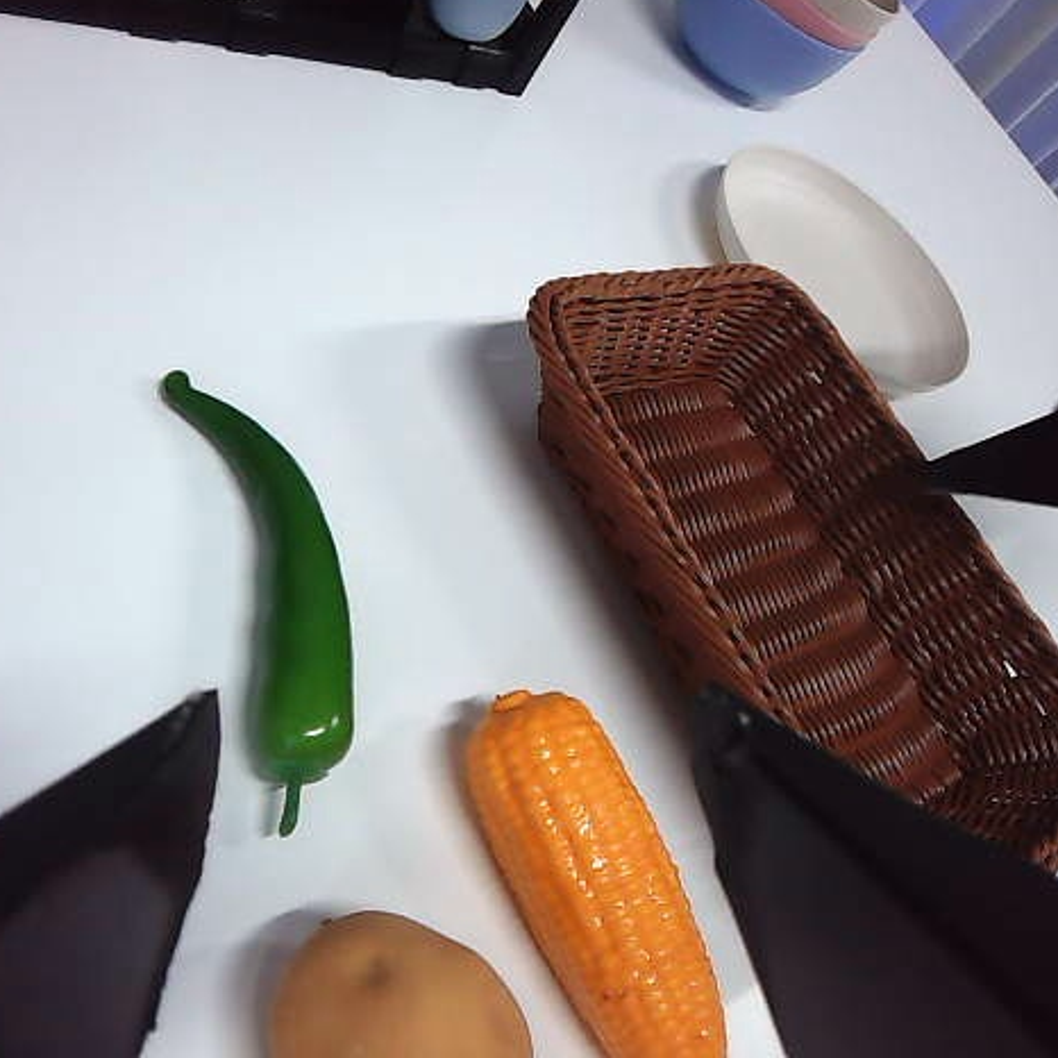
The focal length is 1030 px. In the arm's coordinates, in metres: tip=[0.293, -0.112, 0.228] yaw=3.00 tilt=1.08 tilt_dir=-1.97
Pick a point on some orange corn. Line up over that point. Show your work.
Orange corn: at (598, 879)
Going straight down, the gripper lands at: (126, 1039)
Gap right in the picture: about 0.126 m
Gap up in the picture: about 0.045 m
Picture right, in the arm's axes = (cos(yaw), sin(yaw)) = (cos(3.00), sin(3.00)) = (-0.990, 0.141)
Picture up, in the arm's axes = (-sin(yaw), cos(yaw)) = (-0.141, -0.990)
Move = gap right * picture right + gap up * picture up = 0.126 * (-0.990, 0.141) + 0.045 * (-0.141, -0.990) = (-0.131, -0.027) m
New position = tip + move = (0.293, -0.112) + (-0.131, -0.027) = (0.162, -0.139) m
Length of the move = sqrt((-0.131)^2 + (-0.027)^2) = 0.134 m
Lined up before the move (within 0.02 m)? 0.134 >= 0.02, so no
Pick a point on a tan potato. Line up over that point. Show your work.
Tan potato: at (398, 993)
Going straight down, the gripper lands at: (126, 1039)
Gap right in the picture: about 0.056 m
Gap up in the picture: about 0.005 m
Picture right, in the arm's axes = (cos(yaw), sin(yaw)) = (cos(3.00), sin(3.00)) = (-0.990, 0.141)
Picture up, in the arm's axes = (-sin(yaw), cos(yaw)) = (-0.141, -0.990)
Move = gap right * picture right + gap up * picture up = 0.056 * (-0.990, 0.141) + 0.005 * (-0.141, -0.990) = (-0.056, 0.003) m
New position = tip + move = (0.293, -0.112) + (-0.056, 0.003) = (0.237, -0.109) m
Length of the move = sqrt((-0.056)^2 + 0.003^2) = 0.056 m
Lined up before the move (within 0.02 m)? 0.056 >= 0.02, so no
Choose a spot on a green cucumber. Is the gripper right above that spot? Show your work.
Green cucumber: at (307, 607)
Going straight down, the gripper lands at: (126, 1039)
Gap right in the picture: about 0.029 m
Gap up in the picture: about 0.128 m
Picture right, in the arm's axes = (cos(yaw), sin(yaw)) = (cos(3.00), sin(3.00)) = (-0.990, 0.141)
Picture up, in the arm's axes = (-sin(yaw), cos(yaw)) = (-0.141, -0.990)
Move = gap right * picture right + gap up * picture up = 0.029 * (-0.990, 0.141) + 0.128 * (-0.141, -0.990) = (-0.047, -0.123) m
New position = tip + move = (0.293, -0.112) + (-0.047, -0.123) = (0.246, -0.235) m
Length of the move = sqrt((-0.047)^2 + (-0.123)^2) = 0.132 m
Lined up (within 0.02 m)? 0.132 >= 0.02, so no
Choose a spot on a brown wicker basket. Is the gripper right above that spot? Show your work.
Brown wicker basket: at (804, 539)
Going straight down, the gripper lands at: (126, 1039)
Gap right in the picture: about 0.282 m
Gap up in the picture: about 0.243 m
Picture right, in the arm's axes = (cos(yaw), sin(yaw)) = (cos(3.00), sin(3.00)) = (-0.990, 0.141)
Picture up, in the arm's axes = (-sin(yaw), cos(yaw)) = (-0.141, -0.990)
Move = gap right * picture right + gap up * picture up = 0.282 * (-0.990, 0.141) + 0.243 * (-0.141, -0.990) = (-0.313, -0.201) m
New position = tip + move = (0.293, -0.112) + (-0.313, -0.201) = (-0.020, -0.313) m
Length of the move = sqrt((-0.313)^2 + (-0.201)^2) = 0.372 m
Lined up (within 0.02 m)? 0.372 >= 0.02, so no
